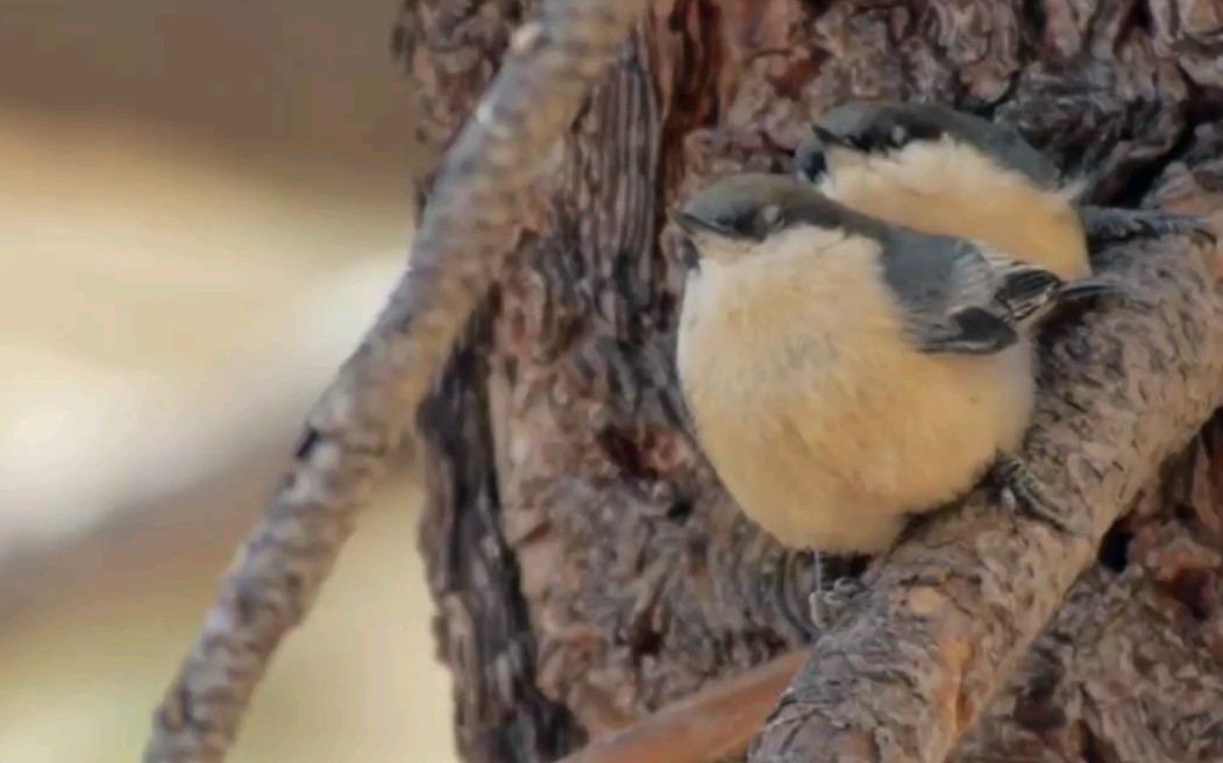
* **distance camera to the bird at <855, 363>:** 51.2cm
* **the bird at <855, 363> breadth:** 5.3cm
